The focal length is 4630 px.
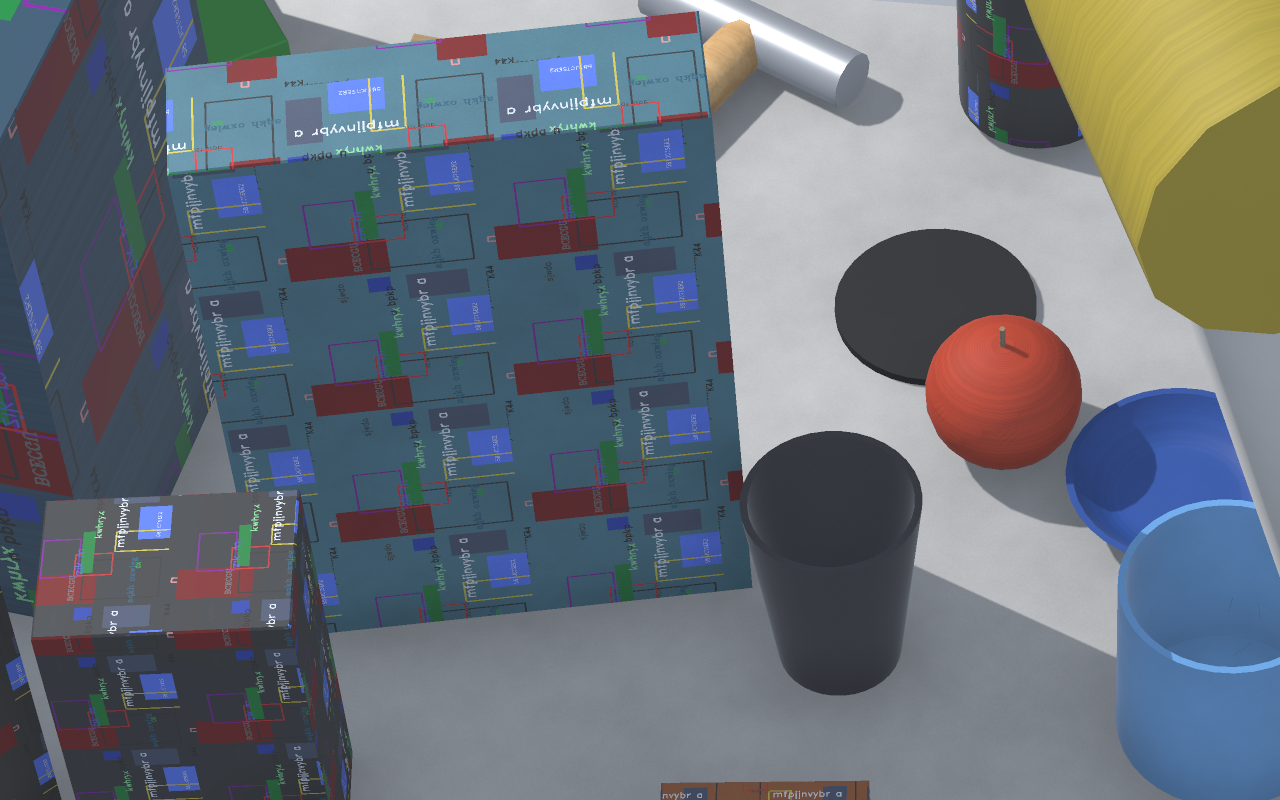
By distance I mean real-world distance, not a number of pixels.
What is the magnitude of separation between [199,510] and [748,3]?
471mm

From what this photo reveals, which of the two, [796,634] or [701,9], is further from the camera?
[701,9]

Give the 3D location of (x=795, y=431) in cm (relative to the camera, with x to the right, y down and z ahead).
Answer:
(6.6, 1.3, 196.0)

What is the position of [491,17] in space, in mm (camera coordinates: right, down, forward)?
(-68, -176, 2134)

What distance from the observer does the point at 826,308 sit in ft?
6.57

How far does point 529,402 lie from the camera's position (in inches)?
71.13

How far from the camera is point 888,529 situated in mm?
1854

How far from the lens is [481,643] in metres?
1.90

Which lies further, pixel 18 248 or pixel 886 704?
pixel 886 704

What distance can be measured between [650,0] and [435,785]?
1.408 ft

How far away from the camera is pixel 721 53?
207.3cm

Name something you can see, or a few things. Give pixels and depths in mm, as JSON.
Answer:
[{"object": "cup", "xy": [834, 526], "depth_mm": 1868}, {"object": "coaster", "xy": [925, 297], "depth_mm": 1998}]

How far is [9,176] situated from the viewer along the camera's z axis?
172.5 centimetres

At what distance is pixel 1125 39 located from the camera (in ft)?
4.13

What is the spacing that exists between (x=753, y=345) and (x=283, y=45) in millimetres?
268

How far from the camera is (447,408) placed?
71.09 inches

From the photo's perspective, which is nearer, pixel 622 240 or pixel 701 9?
pixel 622 240

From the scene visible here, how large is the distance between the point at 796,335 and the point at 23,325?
1.237 feet
